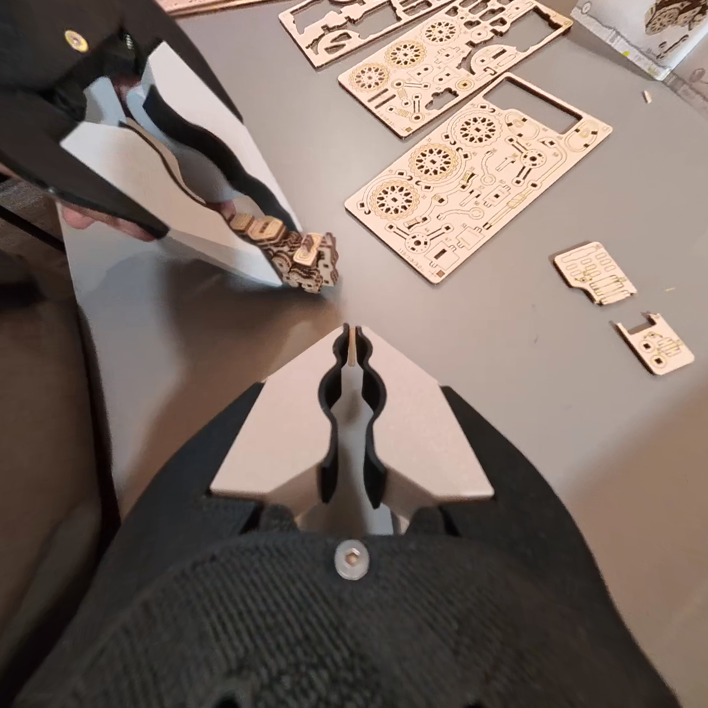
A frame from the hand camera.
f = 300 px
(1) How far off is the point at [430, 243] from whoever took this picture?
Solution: Roughly 19.3 cm.
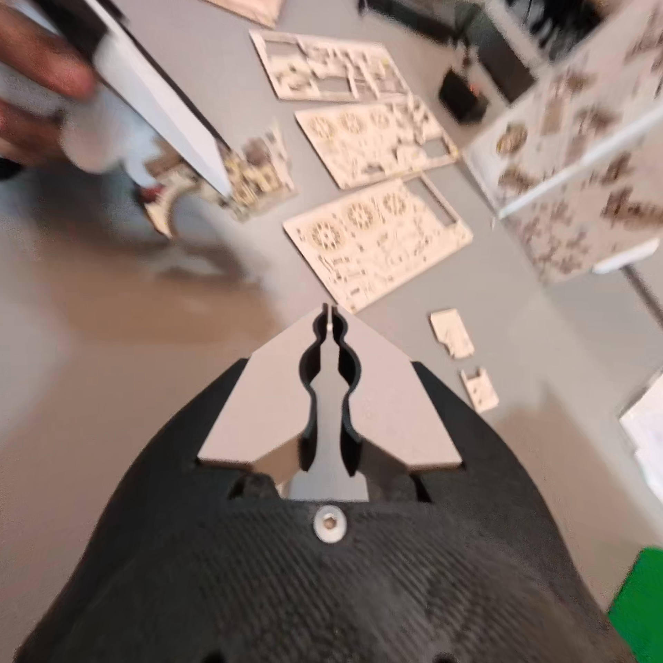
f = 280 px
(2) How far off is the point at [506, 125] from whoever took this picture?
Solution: Roughly 27.1 cm.
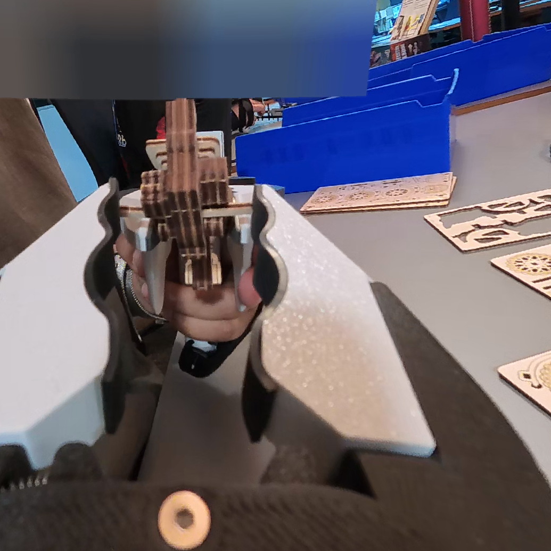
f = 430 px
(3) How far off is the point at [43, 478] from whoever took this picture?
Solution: Roughly 6.4 cm.
